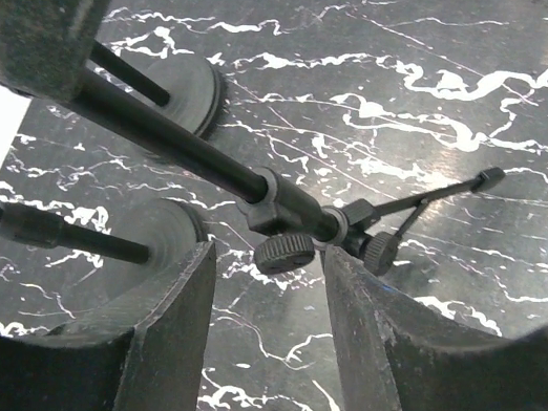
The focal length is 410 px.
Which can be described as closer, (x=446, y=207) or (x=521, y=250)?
(x=521, y=250)

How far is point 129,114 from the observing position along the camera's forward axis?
0.094 metres

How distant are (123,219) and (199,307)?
0.960 ft

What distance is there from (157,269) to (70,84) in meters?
0.285

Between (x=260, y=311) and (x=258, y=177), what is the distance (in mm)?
193

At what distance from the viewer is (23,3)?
2.57 inches

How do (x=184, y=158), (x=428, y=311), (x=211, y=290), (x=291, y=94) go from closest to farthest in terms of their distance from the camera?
1. (x=428, y=311)
2. (x=184, y=158)
3. (x=211, y=290)
4. (x=291, y=94)

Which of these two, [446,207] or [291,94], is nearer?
[446,207]

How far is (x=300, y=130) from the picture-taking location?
35.0 cm

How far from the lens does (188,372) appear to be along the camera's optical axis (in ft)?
0.352

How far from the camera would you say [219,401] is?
1.022 feet

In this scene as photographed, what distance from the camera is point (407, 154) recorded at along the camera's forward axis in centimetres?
30.5

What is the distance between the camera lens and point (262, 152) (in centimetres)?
35.9

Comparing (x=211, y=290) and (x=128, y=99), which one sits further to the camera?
(x=211, y=290)

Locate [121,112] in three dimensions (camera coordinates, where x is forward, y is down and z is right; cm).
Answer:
(9.2, -2.1, -3.4)

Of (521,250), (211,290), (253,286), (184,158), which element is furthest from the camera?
(253,286)

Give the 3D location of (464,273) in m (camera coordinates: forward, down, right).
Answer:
(0.267, 0.044, 0.125)

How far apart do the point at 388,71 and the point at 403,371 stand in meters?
0.308

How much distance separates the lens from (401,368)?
6.4 cm

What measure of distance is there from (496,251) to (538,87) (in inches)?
4.69

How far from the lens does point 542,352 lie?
3.6cm

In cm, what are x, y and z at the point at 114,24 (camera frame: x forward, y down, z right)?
(50.3, -22.4, -19.6)

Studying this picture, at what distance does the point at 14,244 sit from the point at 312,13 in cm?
40.8
